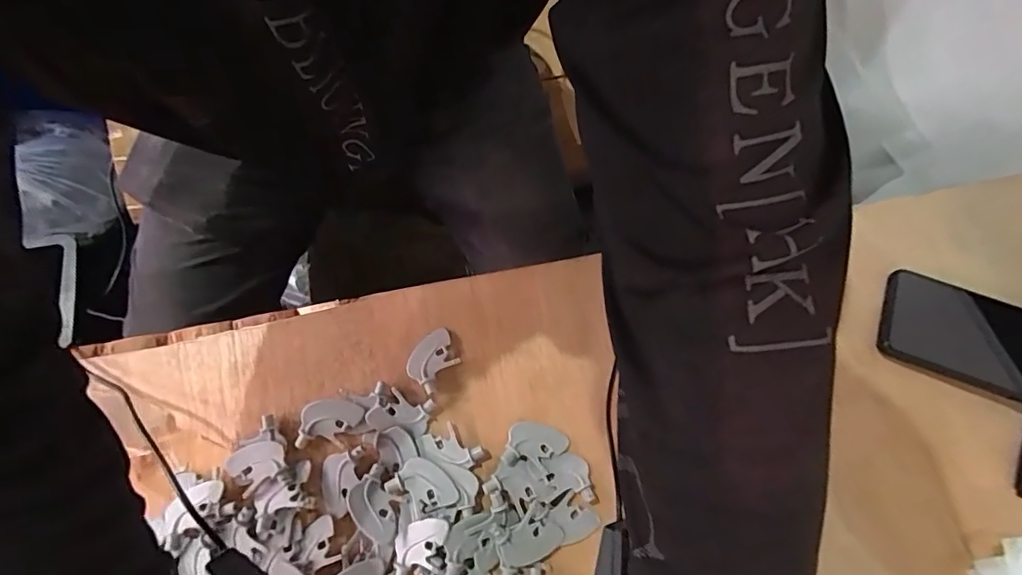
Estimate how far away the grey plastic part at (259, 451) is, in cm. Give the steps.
Edges: (276, 423), (229, 478)
Actual size ≈ 5.2 cm
Size in pixels = √((276 - 229)² + (478 - 423)²) = 72 px
Focal length ≈ 510 px
Distance = focal length · actual size / size in pixels = 510 · 5.2 / 72 = 36.8 cm
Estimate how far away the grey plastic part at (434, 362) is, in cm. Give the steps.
Edges: (451, 333), (410, 377)
Actual size ≈ 4.6 cm
Size in pixels = √((451 - 410)² + (377 - 333)²) = 60 px
Distance = focal length · actual size / size in pixels = 510 · 4.6 / 60 = 39.1 cm
